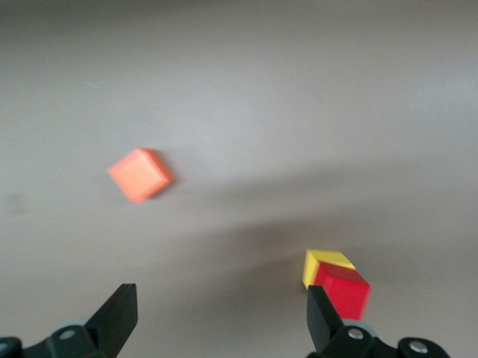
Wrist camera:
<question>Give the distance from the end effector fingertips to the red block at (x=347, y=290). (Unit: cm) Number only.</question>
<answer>21.6</answer>
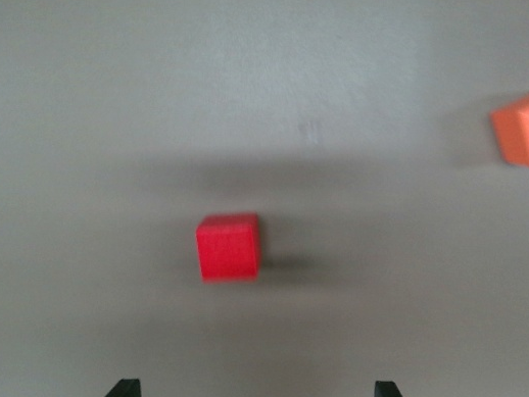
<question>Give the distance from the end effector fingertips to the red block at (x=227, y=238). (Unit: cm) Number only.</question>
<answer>18.2</answer>
